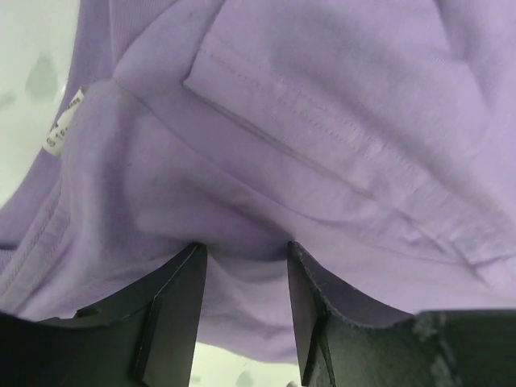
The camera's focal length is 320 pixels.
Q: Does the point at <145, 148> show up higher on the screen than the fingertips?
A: Yes.
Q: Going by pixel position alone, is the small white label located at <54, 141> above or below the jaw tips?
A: In the picture, the small white label located at <54, 141> is above the jaw tips.
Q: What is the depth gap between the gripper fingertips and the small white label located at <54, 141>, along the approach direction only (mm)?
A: Depth-wise, along the approach, the small white label located at <54, 141> lies in front of the fingers by 14 millimetres.
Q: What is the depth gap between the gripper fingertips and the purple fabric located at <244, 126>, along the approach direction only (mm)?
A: Depth-wise, along the approach, the purple fabric located at <244, 126> lies in front of the fingers by 22 millimetres.
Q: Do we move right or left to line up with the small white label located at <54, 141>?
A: In the photo, the small white label located at <54, 141> is found to the left of the gripper.
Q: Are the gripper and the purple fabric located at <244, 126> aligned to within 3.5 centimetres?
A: no
